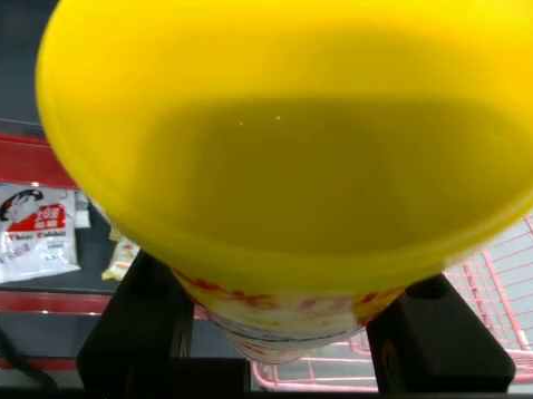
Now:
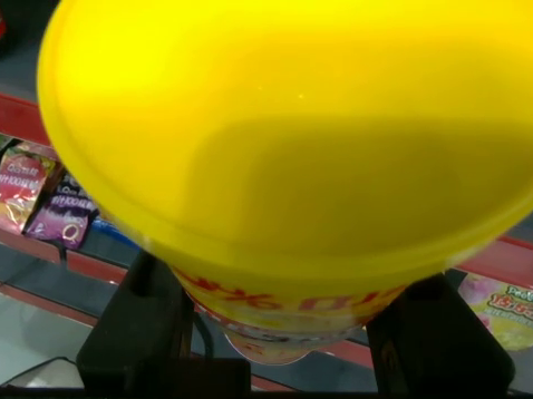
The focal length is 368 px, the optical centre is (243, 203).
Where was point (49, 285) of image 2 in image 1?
out of view
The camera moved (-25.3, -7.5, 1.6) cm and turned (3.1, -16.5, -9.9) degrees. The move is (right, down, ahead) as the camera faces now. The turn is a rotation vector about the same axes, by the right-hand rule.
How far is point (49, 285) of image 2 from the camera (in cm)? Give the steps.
Same point in image 1: out of view, so can't triangulate
Depth ~ 106.7 cm
